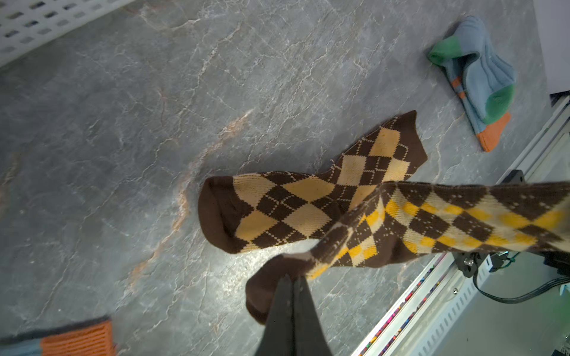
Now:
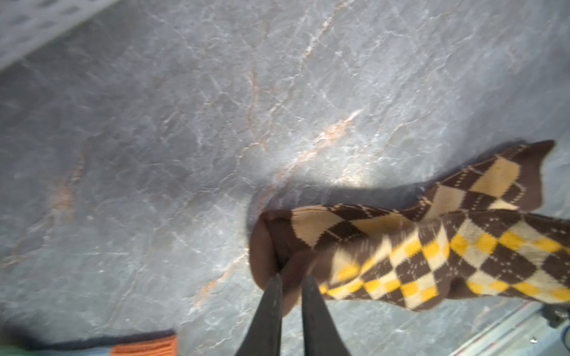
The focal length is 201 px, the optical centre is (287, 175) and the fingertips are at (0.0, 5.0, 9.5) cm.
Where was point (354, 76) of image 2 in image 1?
[242, 85]
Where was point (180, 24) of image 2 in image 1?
[98, 57]
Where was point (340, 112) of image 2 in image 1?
[237, 111]
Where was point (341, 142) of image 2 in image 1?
[242, 134]
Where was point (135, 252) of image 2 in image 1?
[66, 241]
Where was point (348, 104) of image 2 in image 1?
[242, 105]
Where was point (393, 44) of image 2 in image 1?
[268, 63]
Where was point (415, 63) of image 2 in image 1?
[288, 74]
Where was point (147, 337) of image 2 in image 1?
[81, 326]
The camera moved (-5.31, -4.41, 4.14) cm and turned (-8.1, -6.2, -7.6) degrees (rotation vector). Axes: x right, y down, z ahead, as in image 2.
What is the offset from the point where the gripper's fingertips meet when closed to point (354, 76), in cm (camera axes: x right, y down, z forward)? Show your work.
Match in image 1: (242, 85)
Lens distortion: small
Corrected for the turn = (242, 85) rotated by (8.1, 6.2, 7.6) degrees = (277, 46)
Shift in x = 277 - 354 = -77 px
Pixels from centre = 277 - 287 = -10 px
Depth = (focal length · move right - pixels from centre · move ahead) / shift = (201 · (-5.31) - (-10) · 4.14) / (-77) = (-1067.31 - (-41.4)) / (-77) = -1025.91 / (-77) = 13.3 cm
Right of the camera ≈ 4.5 cm
Down from the camera ≈ -6.2 cm
From the fingertips = (right, down, depth) - fingertips = (4.5, -6.2, 13.3) - (0.0, 5.0, 9.5) = (4.5, -11.2, 3.8) cm
Between the fingers? no
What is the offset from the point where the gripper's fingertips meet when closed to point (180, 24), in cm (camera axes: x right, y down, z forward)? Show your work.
Match in image 1: (98, 57)
Lens distortion: small
Corrected for the turn = (98, 57) rotated by (8.1, 6.2, 7.6) degrees = (137, 4)
Shift in x = 137 - 180 = -43 px
Pixels from centre = 137 - 287 = -150 px
Depth = (focal length · move right - pixels from centre · move ahead) / shift = (201 · (-5.31) - (-150) · 4.14) / (-43) = (-1067.31 - (-621)) / (-43) = -446.31 / (-43) = 10.4 cm
Right of the camera ≈ -5.6 cm
Down from the camera ≈ -7.3 cm
From the fingertips = (right, down, depth) - fingertips = (-5.6, -7.3, 10.4) - (0.0, 5.0, 9.5) = (-5.6, -12.3, 0.9) cm
Between the fingers? no
